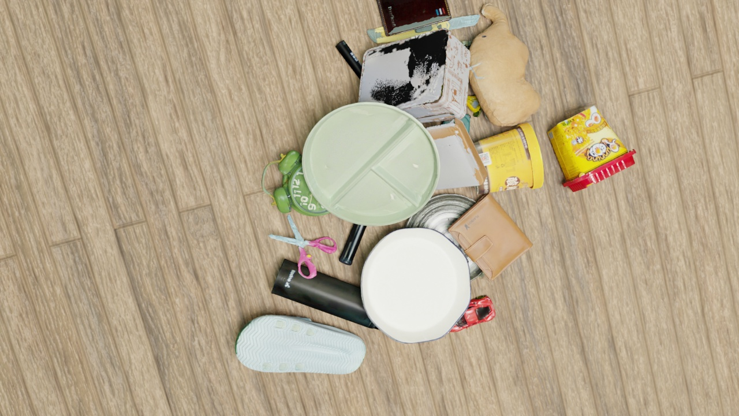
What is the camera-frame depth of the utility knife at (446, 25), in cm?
97.1
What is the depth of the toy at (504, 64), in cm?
94.4
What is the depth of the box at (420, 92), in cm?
89.7
